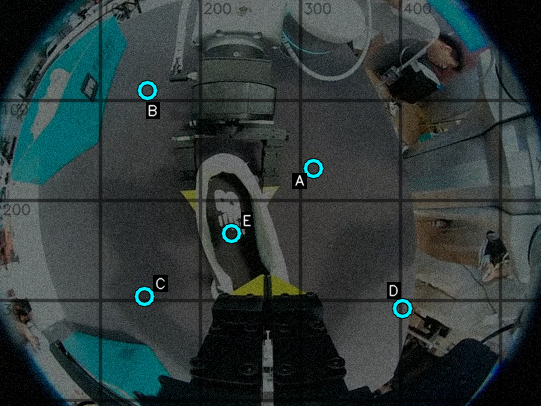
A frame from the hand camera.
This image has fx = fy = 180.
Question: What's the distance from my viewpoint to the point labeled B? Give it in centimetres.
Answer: 23.2cm

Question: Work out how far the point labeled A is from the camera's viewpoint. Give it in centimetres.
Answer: 28.2cm

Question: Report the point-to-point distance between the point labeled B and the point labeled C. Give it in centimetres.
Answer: 38.2cm

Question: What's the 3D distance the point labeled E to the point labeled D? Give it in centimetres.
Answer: 48.3cm

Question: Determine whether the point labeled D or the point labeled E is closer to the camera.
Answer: the point labeled E

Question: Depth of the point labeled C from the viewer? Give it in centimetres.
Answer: 22.2cm

